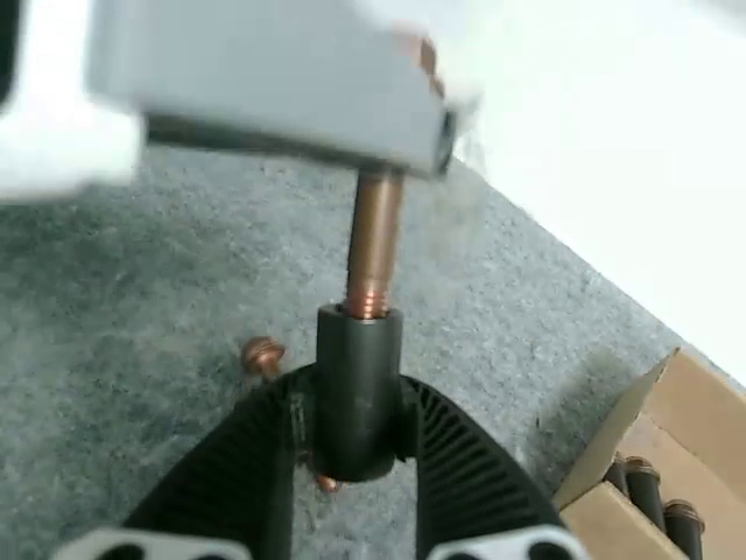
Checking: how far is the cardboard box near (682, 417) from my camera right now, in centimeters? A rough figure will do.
32 centimeters
